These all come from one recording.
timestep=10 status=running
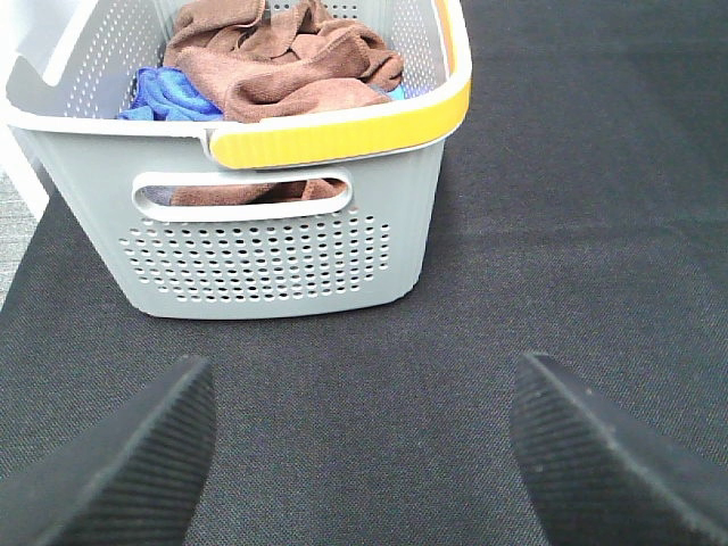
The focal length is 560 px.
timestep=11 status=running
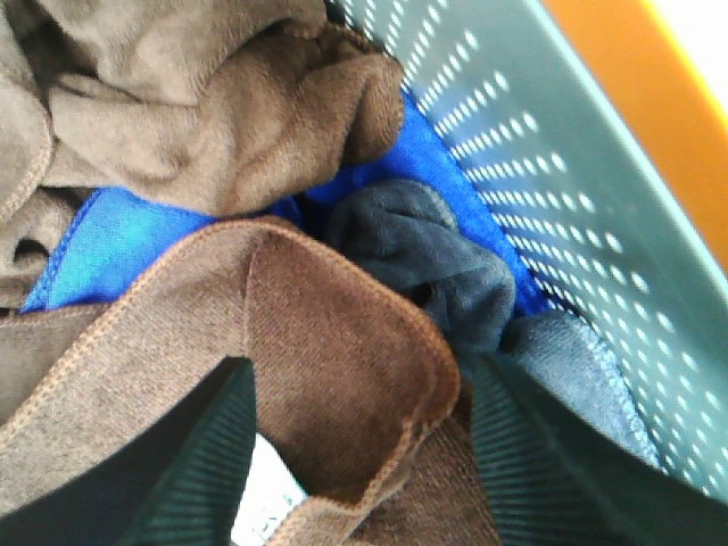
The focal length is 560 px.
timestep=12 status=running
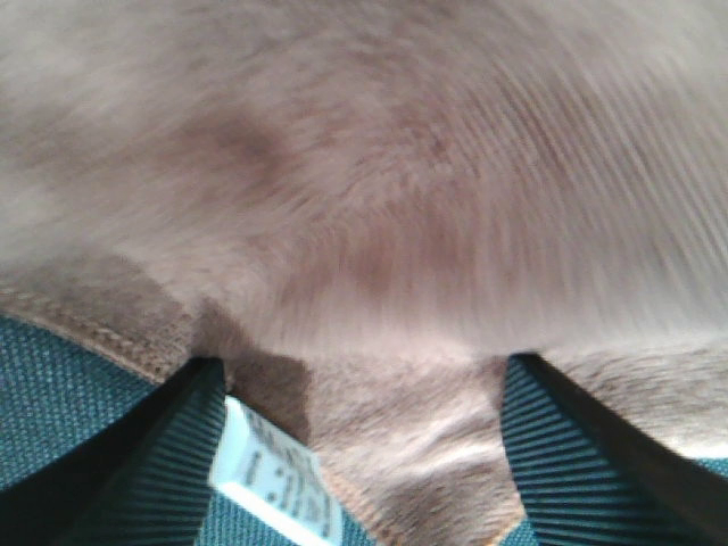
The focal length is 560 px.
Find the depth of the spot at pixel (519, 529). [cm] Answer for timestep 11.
9.6 centimetres
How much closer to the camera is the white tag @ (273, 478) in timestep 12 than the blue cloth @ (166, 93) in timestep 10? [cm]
37.3 centimetres
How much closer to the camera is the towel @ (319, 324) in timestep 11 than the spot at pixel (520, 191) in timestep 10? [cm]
35.4 centimetres
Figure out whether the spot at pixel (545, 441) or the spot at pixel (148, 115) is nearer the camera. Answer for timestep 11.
The spot at pixel (545, 441)
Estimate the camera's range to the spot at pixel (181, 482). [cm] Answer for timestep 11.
7.6 centimetres
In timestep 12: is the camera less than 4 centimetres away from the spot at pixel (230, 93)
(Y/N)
N
